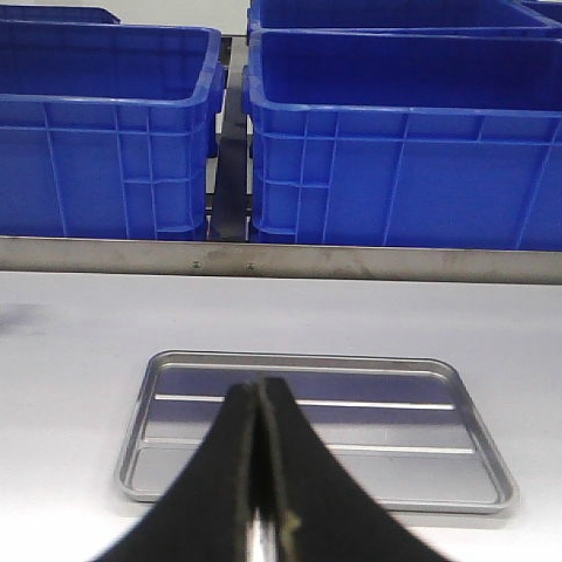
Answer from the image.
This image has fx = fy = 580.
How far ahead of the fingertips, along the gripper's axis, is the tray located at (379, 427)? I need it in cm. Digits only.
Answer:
23.4
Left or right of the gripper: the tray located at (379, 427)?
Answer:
right
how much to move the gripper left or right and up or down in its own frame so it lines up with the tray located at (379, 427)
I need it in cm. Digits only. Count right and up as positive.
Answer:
(8.6, -16.9)
